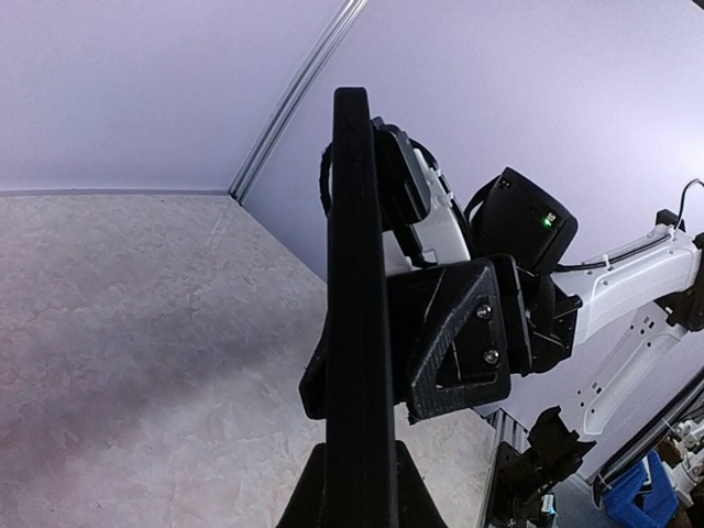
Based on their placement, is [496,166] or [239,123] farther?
[239,123]

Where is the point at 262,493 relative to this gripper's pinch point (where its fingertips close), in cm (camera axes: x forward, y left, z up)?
(20.5, 8.2, -15.3)

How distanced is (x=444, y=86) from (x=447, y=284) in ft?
2.09

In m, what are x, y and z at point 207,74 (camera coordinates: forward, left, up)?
(0.574, 0.247, 0.323)

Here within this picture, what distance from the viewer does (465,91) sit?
0.66m

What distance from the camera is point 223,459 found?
0.31 meters

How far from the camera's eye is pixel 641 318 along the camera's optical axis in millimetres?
389

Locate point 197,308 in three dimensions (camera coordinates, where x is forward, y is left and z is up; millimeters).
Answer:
(455, 193, -54)

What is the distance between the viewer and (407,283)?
6.57 inches

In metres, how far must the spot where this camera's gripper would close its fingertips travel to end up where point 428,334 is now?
0.05

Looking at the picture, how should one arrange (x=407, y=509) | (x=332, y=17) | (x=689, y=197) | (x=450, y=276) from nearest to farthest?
(x=407, y=509) < (x=450, y=276) < (x=689, y=197) < (x=332, y=17)

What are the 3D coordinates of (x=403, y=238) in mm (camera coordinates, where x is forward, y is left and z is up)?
(203, -26, 14)

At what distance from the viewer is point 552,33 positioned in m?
0.57

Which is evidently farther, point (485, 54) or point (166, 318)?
point (485, 54)

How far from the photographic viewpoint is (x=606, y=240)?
59.0cm

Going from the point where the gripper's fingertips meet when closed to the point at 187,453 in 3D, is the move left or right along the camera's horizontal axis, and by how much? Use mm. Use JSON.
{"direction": "left", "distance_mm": 144}

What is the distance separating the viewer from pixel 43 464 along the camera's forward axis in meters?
0.19

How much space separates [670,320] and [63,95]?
818mm

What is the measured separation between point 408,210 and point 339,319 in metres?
0.12

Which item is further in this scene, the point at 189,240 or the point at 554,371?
the point at 554,371

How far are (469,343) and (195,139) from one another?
26.24 inches

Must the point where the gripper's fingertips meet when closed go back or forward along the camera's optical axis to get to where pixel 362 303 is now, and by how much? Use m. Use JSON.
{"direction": "back", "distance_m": 0.019}

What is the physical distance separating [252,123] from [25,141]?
0.47m

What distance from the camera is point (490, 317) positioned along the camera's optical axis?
0.511 feet

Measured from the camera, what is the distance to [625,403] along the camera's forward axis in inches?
23.54

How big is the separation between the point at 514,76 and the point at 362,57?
1.015 feet

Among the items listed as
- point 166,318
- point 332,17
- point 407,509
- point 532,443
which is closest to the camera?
point 407,509
